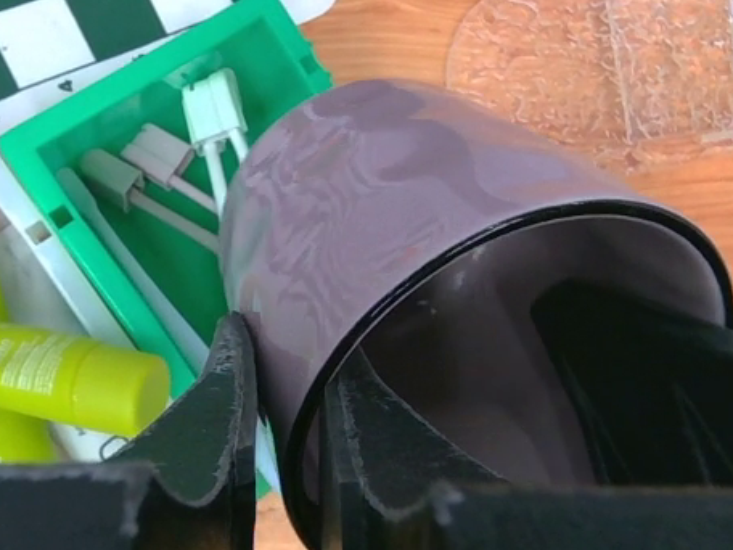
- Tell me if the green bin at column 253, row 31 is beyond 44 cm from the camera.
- No.
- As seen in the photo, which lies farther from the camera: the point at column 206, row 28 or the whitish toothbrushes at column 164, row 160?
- The whitish toothbrushes at column 164, row 160.
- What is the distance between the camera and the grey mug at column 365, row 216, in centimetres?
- 11.8 cm.
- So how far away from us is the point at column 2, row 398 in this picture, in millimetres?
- 221 mm.
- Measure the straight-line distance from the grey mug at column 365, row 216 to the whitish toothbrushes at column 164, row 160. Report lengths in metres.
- 0.212 m.
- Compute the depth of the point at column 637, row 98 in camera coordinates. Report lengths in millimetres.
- 420 mm.
